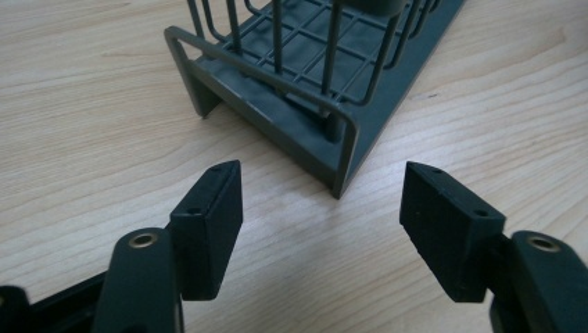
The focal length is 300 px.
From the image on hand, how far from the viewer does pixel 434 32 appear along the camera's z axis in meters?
0.203

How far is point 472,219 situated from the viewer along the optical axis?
2.67 inches

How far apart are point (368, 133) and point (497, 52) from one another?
0.139 metres

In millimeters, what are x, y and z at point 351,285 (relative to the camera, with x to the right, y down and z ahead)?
(25, 53, 134)

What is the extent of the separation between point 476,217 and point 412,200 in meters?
0.027

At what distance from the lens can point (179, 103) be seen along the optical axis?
183mm

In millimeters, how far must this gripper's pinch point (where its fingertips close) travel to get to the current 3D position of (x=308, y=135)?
37

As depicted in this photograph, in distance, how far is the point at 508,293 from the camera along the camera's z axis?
6.3 cm

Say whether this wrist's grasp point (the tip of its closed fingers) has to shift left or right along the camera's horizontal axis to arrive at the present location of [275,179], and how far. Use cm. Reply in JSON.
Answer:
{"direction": "left", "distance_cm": 2.0}

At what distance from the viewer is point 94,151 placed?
6.47 inches

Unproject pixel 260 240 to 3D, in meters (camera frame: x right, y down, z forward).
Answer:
(-0.016, 0.035, 0.142)

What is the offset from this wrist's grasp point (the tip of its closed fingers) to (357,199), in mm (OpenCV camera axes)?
(23, 9, 41)

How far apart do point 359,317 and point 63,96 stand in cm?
20.9

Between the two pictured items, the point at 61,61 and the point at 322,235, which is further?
the point at 61,61

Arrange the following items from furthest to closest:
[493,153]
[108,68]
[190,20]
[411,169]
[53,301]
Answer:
[190,20], [108,68], [493,153], [411,169], [53,301]

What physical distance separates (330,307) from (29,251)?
13.8cm

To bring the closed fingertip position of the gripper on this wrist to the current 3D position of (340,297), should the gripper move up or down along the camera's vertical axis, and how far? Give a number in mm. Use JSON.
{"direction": "down", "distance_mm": 50}

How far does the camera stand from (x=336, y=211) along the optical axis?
15.1 centimetres

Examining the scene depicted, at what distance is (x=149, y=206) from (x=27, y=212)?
0.191 feet

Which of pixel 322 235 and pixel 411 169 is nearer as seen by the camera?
pixel 411 169

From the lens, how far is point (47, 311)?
0.190 ft

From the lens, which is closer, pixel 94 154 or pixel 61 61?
pixel 94 154

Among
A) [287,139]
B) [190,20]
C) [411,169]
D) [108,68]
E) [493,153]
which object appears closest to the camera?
[411,169]

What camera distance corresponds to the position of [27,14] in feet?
0.731

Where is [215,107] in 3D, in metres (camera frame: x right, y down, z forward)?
(-0.048, -0.036, 0.182)

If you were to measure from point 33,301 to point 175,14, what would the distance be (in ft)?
0.662

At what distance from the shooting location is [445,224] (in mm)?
78
